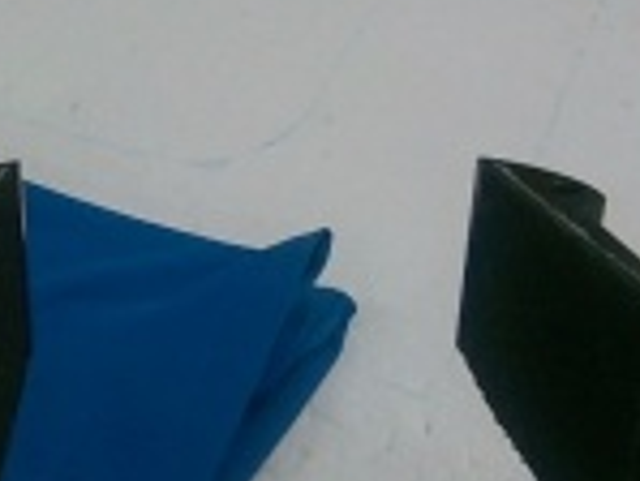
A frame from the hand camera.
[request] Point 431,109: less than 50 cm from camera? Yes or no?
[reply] yes
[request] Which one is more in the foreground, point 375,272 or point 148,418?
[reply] point 148,418
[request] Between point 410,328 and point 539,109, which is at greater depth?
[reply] point 539,109
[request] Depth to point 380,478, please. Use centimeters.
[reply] 21.8 cm
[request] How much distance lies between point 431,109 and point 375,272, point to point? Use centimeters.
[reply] 7.1 cm
